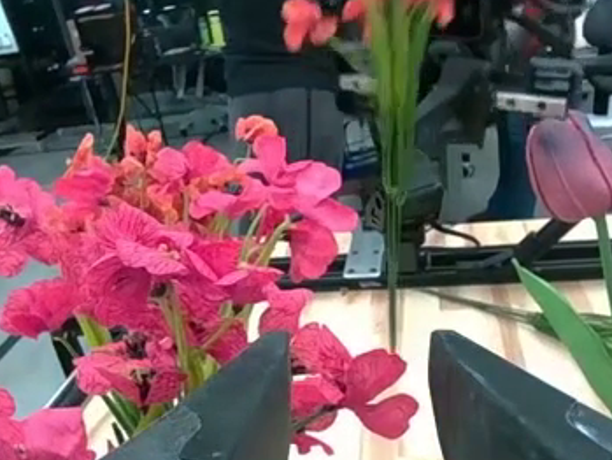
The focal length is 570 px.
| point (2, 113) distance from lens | 4.92 m |
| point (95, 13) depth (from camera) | 3.94 m |
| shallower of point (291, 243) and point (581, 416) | Point (581, 416) |
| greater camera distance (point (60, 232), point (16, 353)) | Point (16, 353) |
